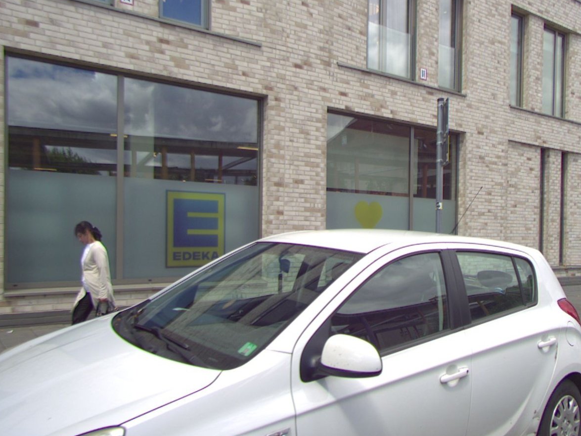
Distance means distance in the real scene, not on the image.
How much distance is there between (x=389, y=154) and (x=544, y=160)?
5.53 m

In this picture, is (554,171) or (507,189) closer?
(507,189)

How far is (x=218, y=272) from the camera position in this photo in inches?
118

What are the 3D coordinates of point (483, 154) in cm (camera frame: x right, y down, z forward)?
(473, -151, 1172)

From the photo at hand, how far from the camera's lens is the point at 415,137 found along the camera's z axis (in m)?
13.6

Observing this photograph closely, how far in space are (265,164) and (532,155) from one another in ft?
25.7

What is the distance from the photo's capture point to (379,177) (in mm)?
10796

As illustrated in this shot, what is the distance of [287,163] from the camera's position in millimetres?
9109

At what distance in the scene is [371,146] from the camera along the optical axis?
10.7 metres

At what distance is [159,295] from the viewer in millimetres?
3036

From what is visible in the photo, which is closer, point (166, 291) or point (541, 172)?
point (166, 291)

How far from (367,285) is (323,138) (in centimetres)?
662

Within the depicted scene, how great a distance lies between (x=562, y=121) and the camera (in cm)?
1329

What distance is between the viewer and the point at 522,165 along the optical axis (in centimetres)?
1253

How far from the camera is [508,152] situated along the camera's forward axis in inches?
480

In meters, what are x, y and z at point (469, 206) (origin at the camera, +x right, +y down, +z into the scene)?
(4.27, -0.28, 11.45)

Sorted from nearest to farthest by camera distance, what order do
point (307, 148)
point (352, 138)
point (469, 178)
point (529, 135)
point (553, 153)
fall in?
point (307, 148), point (352, 138), point (469, 178), point (529, 135), point (553, 153)

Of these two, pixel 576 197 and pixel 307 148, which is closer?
pixel 307 148

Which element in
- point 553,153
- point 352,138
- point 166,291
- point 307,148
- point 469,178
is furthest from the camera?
point 553,153

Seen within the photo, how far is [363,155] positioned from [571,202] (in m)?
7.34

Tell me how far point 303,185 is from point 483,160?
16.9ft

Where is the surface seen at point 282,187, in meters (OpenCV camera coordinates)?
(-0.14, -0.54, 9.06)

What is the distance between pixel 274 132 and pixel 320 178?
1.22 m
